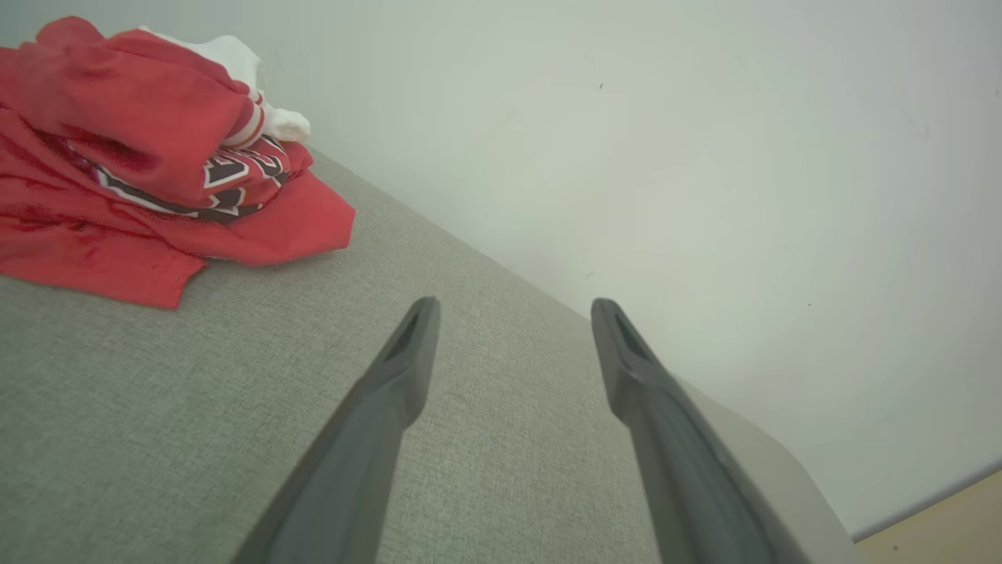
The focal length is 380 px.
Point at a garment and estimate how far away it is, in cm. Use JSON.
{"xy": [141, 157], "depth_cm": 16.1}
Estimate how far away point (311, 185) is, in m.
0.277
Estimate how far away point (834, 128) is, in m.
0.561
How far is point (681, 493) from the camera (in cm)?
6.1
